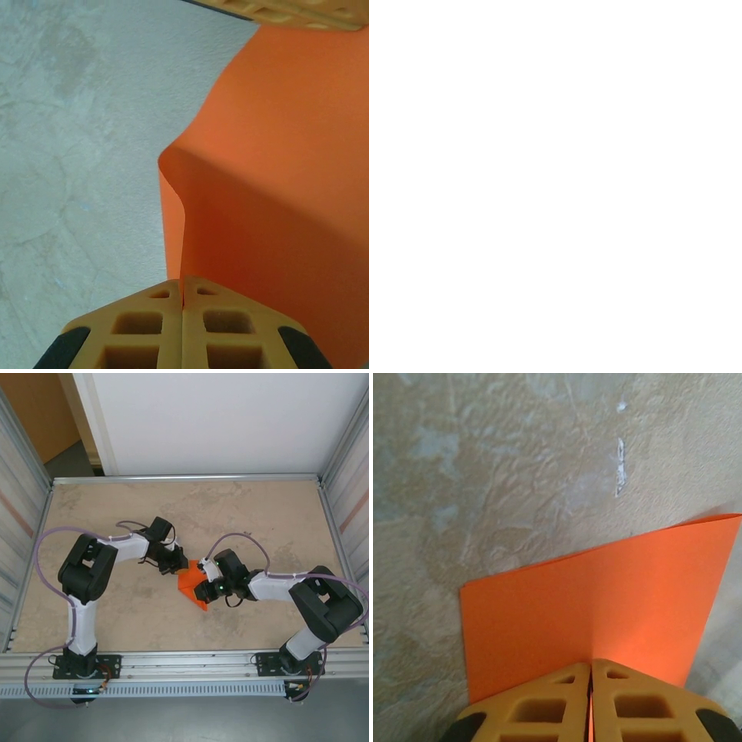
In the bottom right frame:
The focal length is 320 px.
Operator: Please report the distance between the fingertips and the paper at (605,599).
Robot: 2.6 centimetres.
